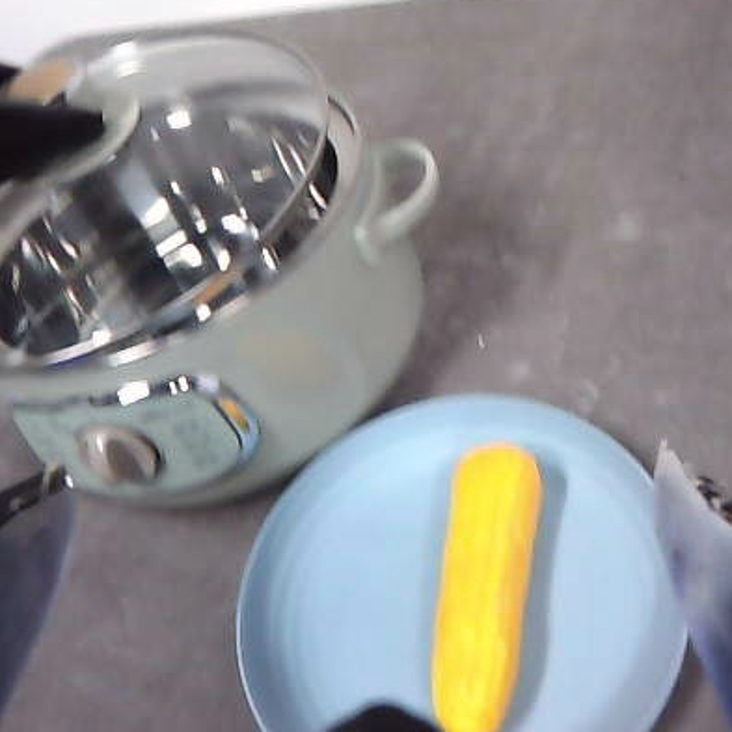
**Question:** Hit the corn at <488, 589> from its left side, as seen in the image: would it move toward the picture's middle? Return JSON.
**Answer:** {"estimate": "no"}

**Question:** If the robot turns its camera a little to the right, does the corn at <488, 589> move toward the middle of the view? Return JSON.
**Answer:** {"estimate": "yes"}

